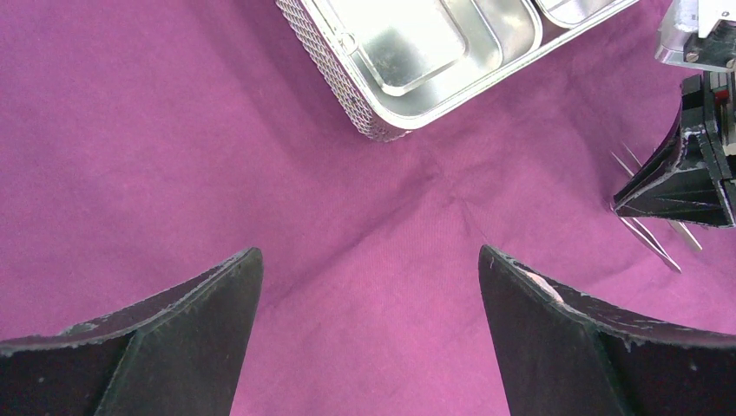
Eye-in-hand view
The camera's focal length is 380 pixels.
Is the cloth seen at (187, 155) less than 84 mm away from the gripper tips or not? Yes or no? no
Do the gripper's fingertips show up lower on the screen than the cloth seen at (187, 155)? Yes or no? yes
